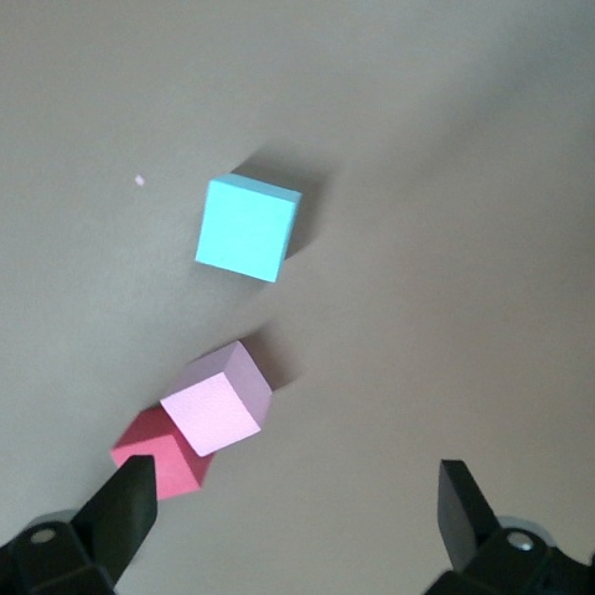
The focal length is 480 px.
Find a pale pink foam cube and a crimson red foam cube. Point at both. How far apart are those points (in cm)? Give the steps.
Pale pink foam cube: pixel (220, 399), depth: about 37.8 cm
Crimson red foam cube: pixel (165, 458), depth: about 40.4 cm
Difference across the image: about 7.6 cm
Depth difference = 40.4 - 37.8 = 2.6 cm
Total distance = sqrt(difference across the image^2 + depth difference^2) = sqrt(7.6^2 + 2.6^2) = 8.0 cm
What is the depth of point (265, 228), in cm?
33.1
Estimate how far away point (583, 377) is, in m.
0.430
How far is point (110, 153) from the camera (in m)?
0.377
